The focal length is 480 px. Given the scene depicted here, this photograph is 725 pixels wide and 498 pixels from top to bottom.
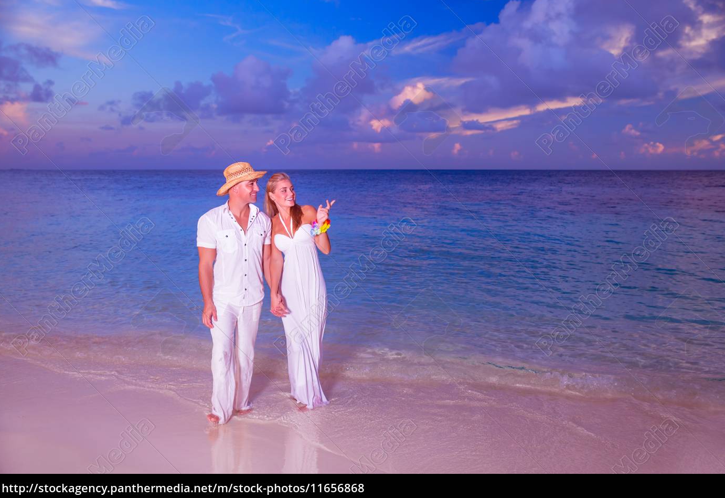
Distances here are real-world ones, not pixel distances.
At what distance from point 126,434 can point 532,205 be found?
25.3 metres

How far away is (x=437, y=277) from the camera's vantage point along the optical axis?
33.1 feet

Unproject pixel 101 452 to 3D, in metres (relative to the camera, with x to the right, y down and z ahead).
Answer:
(-1.95, 1.52, 3.59)

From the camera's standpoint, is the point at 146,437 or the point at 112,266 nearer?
the point at 146,437

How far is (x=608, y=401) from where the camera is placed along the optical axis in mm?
4975

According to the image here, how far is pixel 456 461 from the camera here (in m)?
3.69

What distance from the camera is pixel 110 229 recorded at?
674 inches

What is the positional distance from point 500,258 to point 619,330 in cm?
515

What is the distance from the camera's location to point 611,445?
401cm

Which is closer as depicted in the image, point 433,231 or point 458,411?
point 458,411

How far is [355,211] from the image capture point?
23.7 m

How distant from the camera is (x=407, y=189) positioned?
134ft

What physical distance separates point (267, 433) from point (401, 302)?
4649 millimetres

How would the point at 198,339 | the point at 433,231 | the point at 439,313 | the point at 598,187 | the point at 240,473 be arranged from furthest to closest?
the point at 598,187, the point at 433,231, the point at 439,313, the point at 198,339, the point at 240,473

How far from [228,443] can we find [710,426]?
4352 millimetres

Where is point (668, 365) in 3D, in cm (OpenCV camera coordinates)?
(376, 143, 589)

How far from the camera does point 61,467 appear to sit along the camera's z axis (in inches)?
134

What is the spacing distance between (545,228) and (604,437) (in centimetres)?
1456

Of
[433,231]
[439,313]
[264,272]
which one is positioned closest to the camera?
[264,272]

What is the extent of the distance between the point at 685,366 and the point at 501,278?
4471 mm

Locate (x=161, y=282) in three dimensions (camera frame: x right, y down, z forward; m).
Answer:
(-4.03, 0.67, 9.63)

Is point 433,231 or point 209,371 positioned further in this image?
point 433,231

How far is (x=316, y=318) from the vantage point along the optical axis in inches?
179
